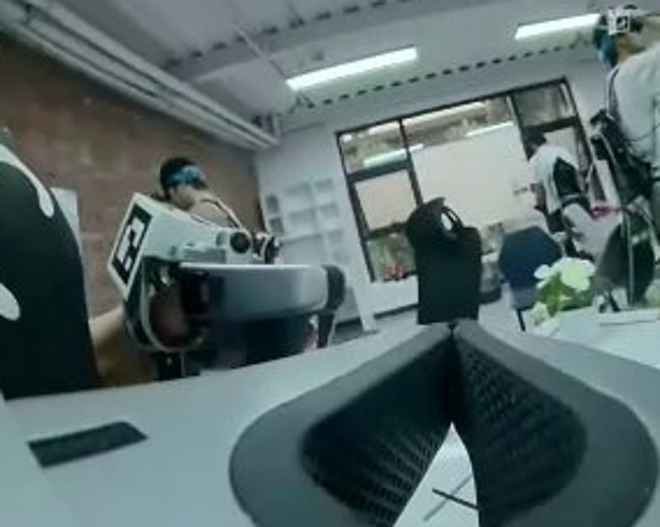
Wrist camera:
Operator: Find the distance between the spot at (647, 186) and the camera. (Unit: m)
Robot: 0.962m from the camera.
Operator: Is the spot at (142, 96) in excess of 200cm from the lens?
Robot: Yes
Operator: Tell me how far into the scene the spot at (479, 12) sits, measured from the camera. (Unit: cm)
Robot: It's 239.2cm away.
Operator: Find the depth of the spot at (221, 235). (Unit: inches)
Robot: It's roughly 11.5in from the lens.
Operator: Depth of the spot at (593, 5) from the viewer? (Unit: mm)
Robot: 2206mm, roughly.
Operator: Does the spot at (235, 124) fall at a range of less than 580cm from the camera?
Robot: Yes
